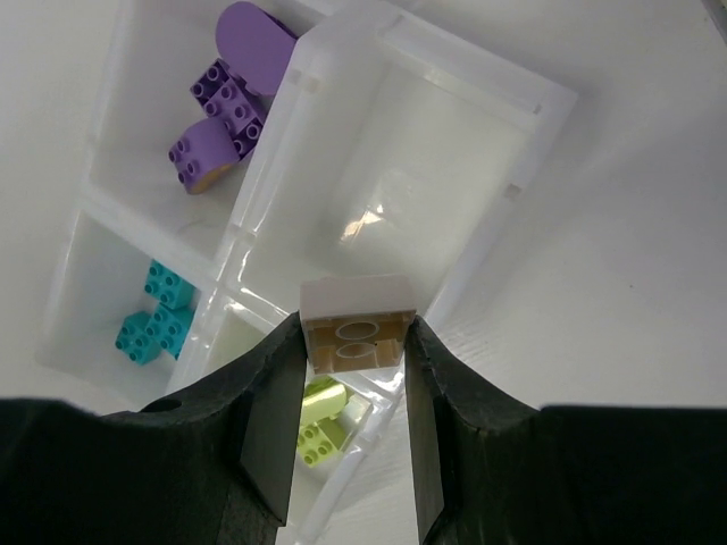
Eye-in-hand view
**Is the separation between the surface at <621, 78> and the camera under 140 mm? True or false?**
False

**how far away is the pale brick at <354, 299> from the surface at <82, 304>**
281 mm

**Please estimate how far the surface at <75, 66> lies from the surface at <344, 476>.**
366 mm

**Find the distance between the pale brick at <354, 299> and the camera.**
130 mm

